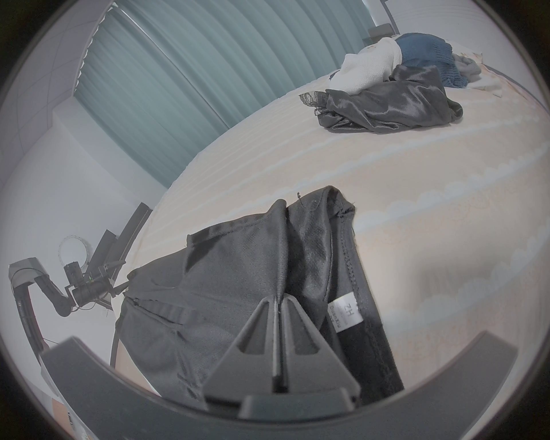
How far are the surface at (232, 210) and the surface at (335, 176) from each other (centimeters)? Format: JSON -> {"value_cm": 16.1}
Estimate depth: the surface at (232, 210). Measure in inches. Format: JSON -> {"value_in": 9.3}
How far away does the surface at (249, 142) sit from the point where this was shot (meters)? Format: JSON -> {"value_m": 0.432}
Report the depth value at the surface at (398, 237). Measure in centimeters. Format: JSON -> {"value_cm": 8.9}
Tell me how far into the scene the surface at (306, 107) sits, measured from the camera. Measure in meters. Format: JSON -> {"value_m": 0.376}
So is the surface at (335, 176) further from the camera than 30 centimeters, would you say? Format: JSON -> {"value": false}
